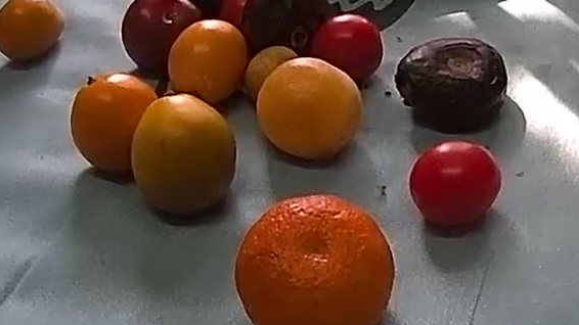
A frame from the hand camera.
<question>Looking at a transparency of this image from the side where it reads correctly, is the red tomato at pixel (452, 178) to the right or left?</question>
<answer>right</answer>
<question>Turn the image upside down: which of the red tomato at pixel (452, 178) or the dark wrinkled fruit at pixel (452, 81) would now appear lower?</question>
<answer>the dark wrinkled fruit</answer>
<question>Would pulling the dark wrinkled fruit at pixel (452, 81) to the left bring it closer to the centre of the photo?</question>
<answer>yes</answer>
